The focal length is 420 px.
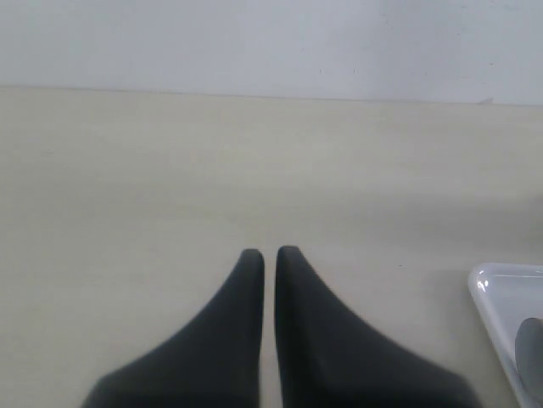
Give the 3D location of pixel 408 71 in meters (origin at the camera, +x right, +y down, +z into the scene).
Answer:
(0.212, -0.173, 0.643)

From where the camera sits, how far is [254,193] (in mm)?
454

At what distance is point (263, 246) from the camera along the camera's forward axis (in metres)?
0.39

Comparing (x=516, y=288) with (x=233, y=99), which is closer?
(x=516, y=288)

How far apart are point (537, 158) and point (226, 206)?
400 mm

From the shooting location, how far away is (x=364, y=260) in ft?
1.23

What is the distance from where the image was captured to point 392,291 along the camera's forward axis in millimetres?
345

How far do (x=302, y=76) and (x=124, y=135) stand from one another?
0.28 m

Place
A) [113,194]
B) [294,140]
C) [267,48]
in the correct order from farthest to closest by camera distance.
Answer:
1. [267,48]
2. [294,140]
3. [113,194]

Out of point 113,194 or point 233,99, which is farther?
point 233,99

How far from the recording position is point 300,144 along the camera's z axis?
0.55m

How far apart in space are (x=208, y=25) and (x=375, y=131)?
0.28 meters

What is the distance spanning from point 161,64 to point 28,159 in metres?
0.24

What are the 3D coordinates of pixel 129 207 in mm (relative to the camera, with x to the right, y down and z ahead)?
(-143, 23, 427)

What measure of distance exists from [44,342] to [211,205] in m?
0.19

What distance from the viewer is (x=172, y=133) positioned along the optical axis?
0.56 meters

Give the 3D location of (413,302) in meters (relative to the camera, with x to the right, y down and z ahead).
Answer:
(0.115, 0.094, 0.338)

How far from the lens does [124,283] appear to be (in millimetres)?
345

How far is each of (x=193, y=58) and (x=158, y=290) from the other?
40.6 centimetres

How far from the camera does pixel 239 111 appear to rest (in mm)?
622

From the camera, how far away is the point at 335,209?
43.4cm

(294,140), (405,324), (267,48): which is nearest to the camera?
(405,324)
